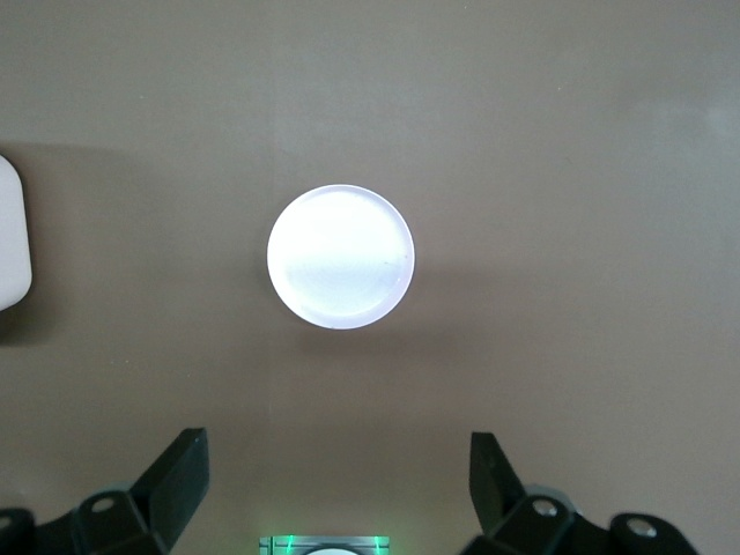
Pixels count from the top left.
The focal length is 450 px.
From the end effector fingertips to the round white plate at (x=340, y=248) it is 43 centimeters.
